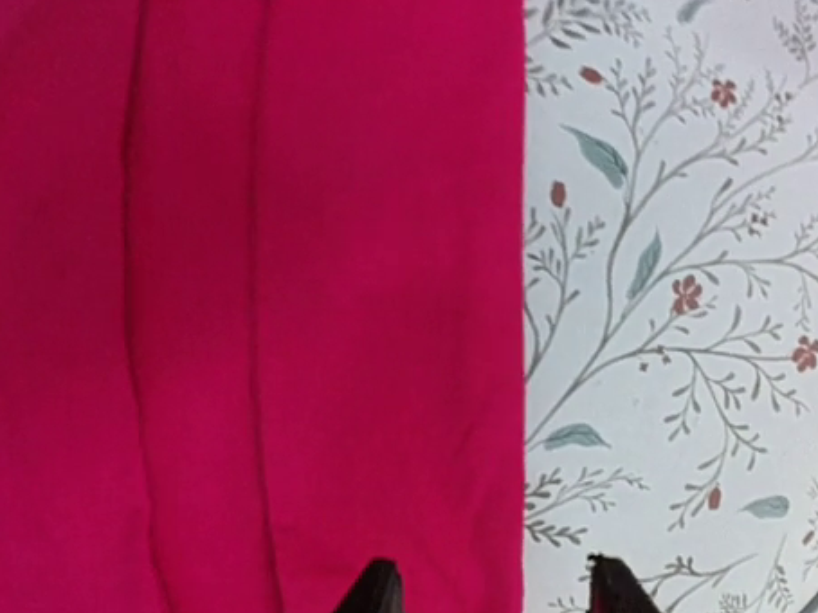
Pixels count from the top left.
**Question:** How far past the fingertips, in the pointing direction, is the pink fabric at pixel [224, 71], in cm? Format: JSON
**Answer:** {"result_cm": 13.8}

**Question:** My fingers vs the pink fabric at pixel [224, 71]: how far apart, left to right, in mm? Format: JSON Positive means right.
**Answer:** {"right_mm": -93}

